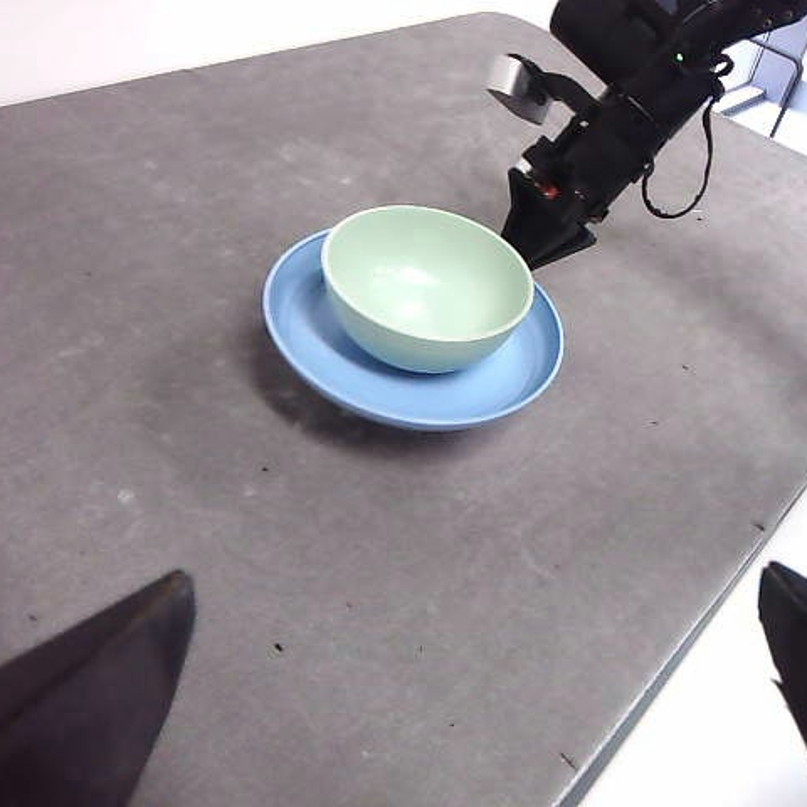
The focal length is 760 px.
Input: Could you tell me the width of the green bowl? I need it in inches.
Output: Approx. 5.4 inches.
